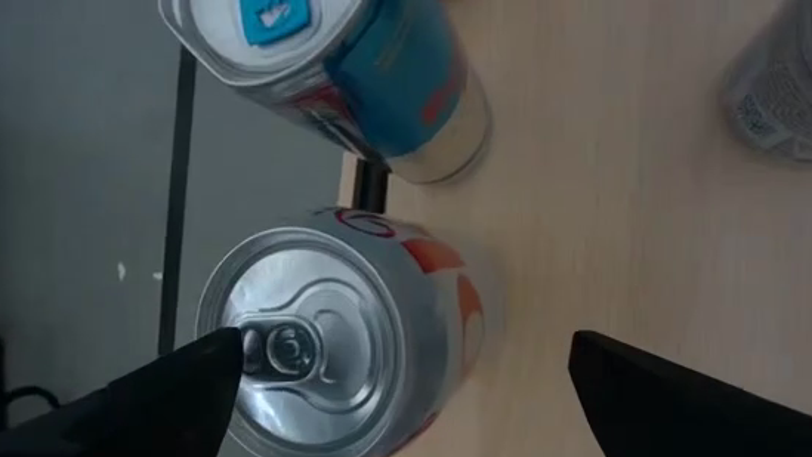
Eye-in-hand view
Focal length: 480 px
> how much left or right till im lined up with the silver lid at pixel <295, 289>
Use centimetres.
2.5 cm left.
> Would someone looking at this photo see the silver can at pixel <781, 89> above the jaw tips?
Yes.
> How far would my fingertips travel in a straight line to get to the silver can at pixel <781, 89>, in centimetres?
Approximately 12.1 cm.
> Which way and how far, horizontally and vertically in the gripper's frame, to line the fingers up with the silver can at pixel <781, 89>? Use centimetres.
9.9 cm right and 5.8 cm up.
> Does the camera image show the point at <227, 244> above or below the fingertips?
Above.
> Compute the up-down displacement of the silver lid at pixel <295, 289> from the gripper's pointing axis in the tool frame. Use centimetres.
1.9 cm up.
